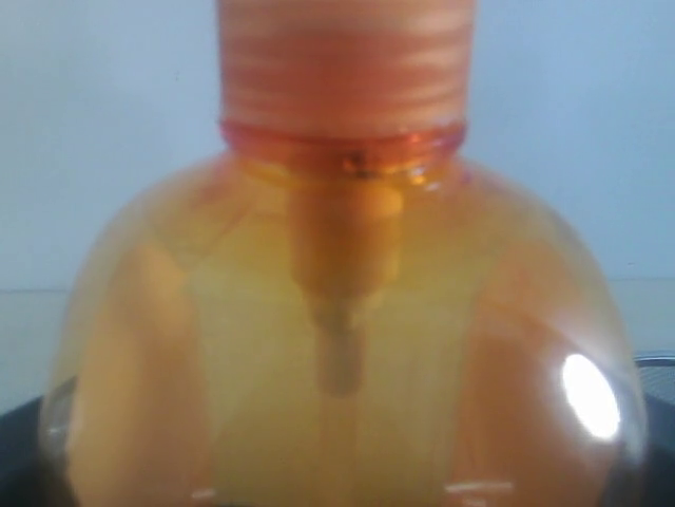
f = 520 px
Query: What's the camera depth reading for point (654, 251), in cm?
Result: 45.3 cm or so.
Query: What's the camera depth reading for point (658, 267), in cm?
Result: 46.1 cm or so.
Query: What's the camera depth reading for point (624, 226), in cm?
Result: 43.8 cm or so.
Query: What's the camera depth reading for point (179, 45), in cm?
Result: 34.8 cm or so.
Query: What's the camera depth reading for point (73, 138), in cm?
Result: 37.6 cm or so.
